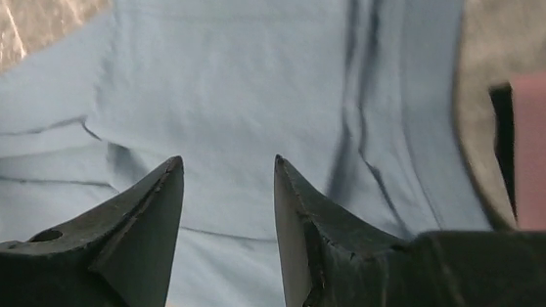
Distance of the grey-blue cloth seen at (296, 40) from the gripper fingertips, in cm? Answer: Approximately 9.9 cm
